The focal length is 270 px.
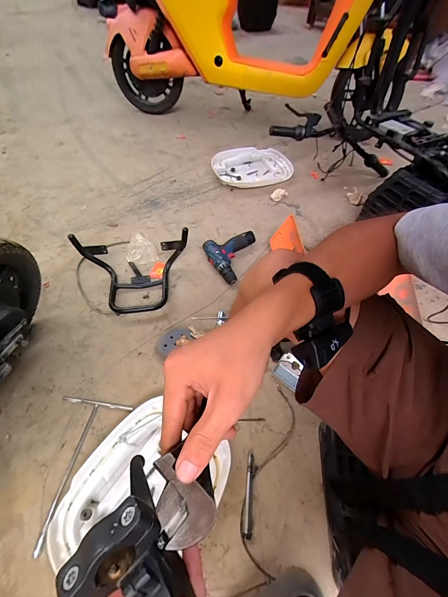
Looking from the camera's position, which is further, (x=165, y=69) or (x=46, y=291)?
(x=165, y=69)

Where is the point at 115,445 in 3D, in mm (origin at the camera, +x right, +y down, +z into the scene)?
(-243, 329, 604)

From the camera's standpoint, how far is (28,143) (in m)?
1.351

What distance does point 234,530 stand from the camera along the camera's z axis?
21.60 inches

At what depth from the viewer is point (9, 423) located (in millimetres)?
644

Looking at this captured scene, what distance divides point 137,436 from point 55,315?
447 millimetres

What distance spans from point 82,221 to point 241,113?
136.3cm

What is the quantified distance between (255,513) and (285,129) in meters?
1.283

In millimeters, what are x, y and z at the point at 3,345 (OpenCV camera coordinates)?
(-445, 94, 543)

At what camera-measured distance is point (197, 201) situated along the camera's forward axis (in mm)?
1158

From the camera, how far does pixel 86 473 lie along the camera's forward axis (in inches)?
22.57

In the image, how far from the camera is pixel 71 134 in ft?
4.575

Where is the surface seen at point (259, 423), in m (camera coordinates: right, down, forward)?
(0.087, 0.307, 0.664)

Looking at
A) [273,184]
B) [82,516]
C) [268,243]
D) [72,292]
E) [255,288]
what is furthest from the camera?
[273,184]

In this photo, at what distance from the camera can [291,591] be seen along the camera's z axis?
1.641ft

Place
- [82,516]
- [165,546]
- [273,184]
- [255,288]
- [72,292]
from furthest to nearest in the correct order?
[273,184], [72,292], [82,516], [255,288], [165,546]

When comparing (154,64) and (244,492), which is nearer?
(244,492)

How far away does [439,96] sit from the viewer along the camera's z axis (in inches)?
78.82

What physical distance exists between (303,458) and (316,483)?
0.053 metres

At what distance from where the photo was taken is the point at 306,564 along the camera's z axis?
524 millimetres

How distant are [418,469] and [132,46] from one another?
6.036 ft

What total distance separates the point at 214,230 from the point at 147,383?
2.062 feet
